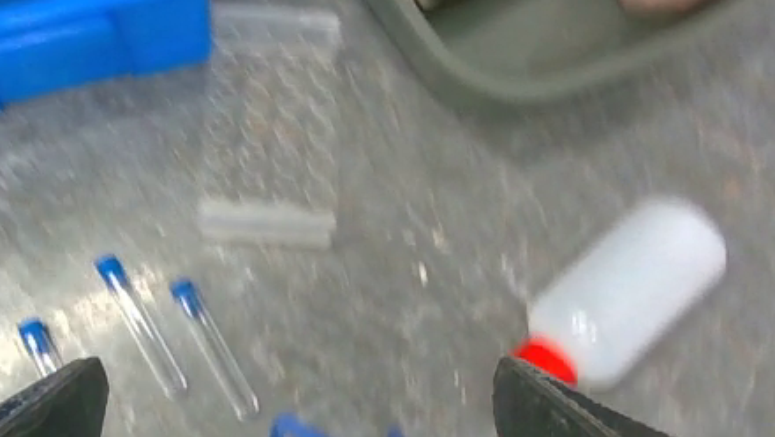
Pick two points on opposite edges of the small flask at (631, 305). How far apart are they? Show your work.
True span: about 5.8 cm
Edges: (584, 258), (661, 335)
Apparent span = sqrt((661 - 584)^2 + (335 - 258)^2) = 109 px
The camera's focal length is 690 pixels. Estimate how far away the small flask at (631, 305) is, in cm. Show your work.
Depth = focal length * true span / apparent span = 690 * 5.8 / 109 = 36.7 cm
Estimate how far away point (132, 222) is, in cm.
40.4
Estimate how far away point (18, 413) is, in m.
0.112
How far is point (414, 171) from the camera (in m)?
0.427
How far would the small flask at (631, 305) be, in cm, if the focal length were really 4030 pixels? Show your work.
Depth = focal length * true span / apparent span = 4030 * 5.8 / 109 = 214.4 cm
